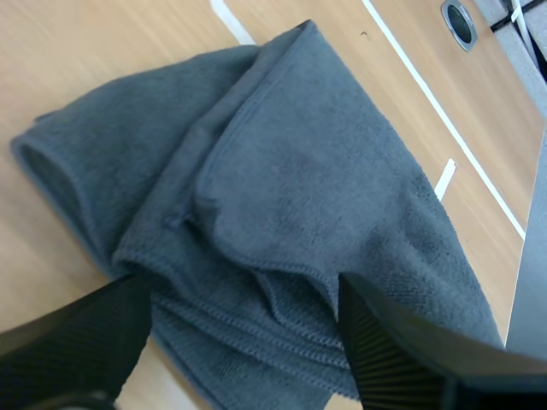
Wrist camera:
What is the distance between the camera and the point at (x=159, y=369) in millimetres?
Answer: 143 millimetres
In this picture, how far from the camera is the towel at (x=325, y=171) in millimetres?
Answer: 184 millimetres
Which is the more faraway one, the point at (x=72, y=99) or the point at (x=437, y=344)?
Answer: the point at (x=72, y=99)
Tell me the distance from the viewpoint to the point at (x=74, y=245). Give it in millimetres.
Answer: 136 millimetres
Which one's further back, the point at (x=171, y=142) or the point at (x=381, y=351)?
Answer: the point at (x=171, y=142)
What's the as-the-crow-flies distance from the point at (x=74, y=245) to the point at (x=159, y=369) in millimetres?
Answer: 64 millimetres
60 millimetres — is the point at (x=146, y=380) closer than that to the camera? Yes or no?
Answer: no
